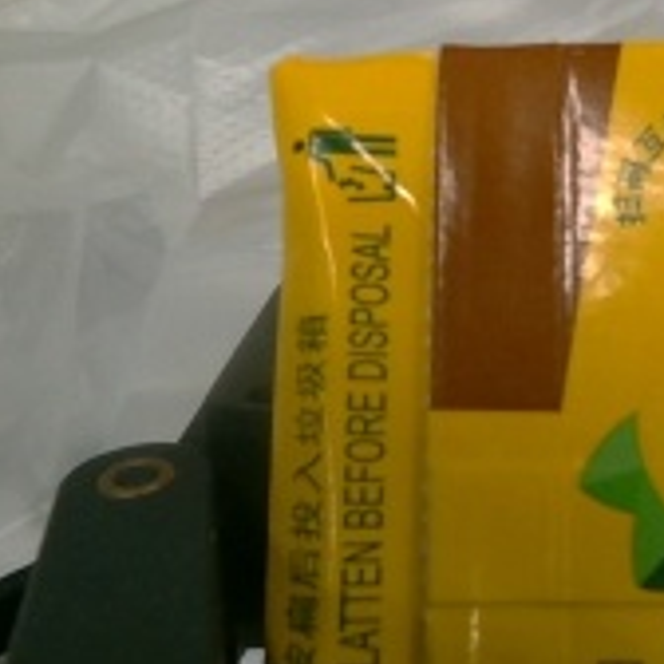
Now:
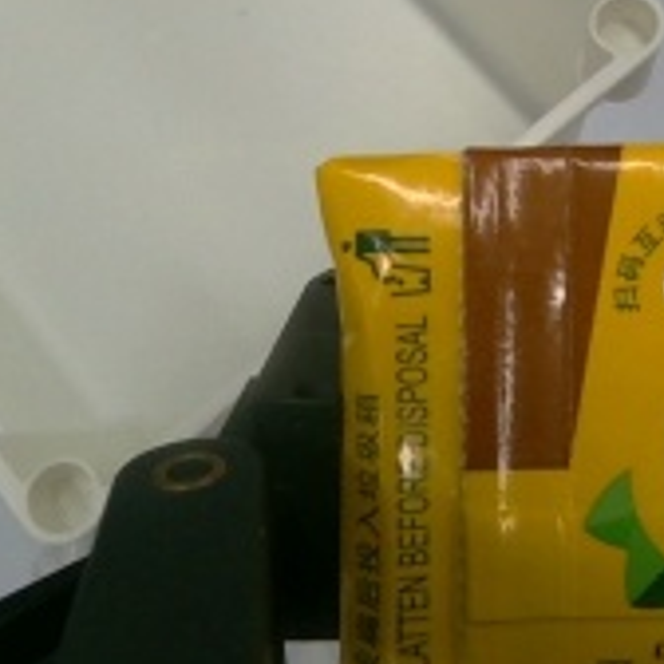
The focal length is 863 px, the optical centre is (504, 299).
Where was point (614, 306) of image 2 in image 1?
moved
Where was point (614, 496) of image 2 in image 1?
moved
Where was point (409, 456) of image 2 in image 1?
moved
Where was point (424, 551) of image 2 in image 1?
moved
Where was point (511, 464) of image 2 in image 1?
moved
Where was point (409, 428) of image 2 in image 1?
moved
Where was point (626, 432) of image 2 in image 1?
moved
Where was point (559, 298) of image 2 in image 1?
moved
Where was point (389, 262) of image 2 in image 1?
moved
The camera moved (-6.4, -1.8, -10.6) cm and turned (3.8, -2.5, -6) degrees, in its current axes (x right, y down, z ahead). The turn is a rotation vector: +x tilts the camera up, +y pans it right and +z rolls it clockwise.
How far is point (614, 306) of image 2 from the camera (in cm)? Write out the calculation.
Match in image 1: it moved, so can't triangulate
Depth ≈ 7.4 cm
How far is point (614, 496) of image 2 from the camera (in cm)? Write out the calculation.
Match in image 1: it moved, so can't triangulate
Depth ≈ 7.5 cm
